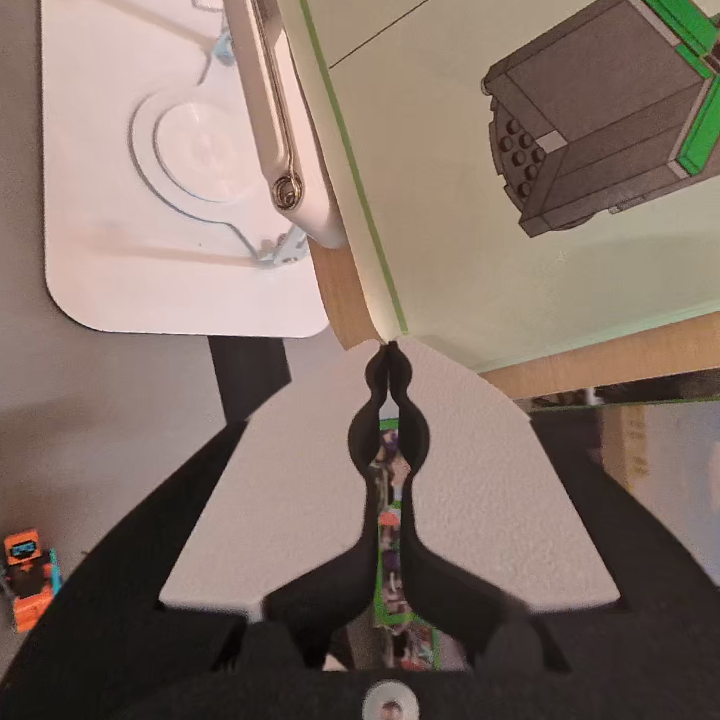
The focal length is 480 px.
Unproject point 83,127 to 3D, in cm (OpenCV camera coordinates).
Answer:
(-15.2, -12.8, 28.4)

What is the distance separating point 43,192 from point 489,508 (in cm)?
29.6

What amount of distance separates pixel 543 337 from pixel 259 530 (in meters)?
0.086

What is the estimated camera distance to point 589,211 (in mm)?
114

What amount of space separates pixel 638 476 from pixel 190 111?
1.043ft

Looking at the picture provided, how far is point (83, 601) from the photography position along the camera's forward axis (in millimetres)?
65

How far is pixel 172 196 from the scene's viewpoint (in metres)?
0.298

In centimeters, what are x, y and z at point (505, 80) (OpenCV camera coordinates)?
(3.7, -7.0, 12.1)

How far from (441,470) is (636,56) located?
0.101 meters

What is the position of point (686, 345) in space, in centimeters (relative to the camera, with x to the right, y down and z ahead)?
(7.8, -0.3, 10.9)

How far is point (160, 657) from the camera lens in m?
0.058

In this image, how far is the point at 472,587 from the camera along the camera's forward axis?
6.4 centimetres

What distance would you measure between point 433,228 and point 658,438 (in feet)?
0.432

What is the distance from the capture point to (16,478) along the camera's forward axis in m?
0.248

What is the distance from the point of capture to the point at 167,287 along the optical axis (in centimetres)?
29.3

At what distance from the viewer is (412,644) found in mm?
300

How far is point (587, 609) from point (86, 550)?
0.269m

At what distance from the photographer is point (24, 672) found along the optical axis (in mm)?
58
